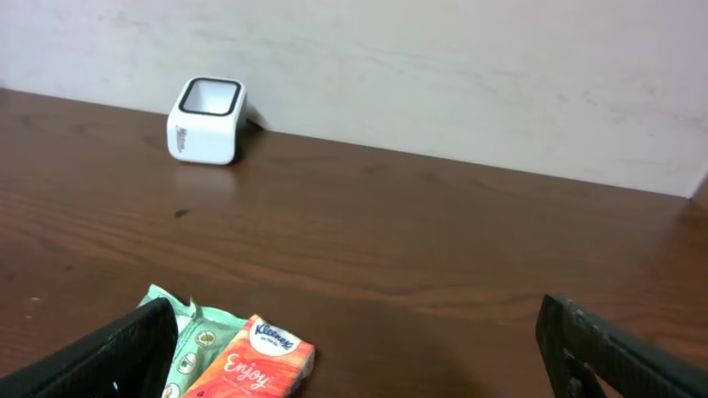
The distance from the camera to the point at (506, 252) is 40 cm.
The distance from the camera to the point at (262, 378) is 21 cm.
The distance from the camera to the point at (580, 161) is 58 cm.
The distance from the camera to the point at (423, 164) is 57 cm.
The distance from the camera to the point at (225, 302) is 30 cm.
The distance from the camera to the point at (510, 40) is 50 cm.
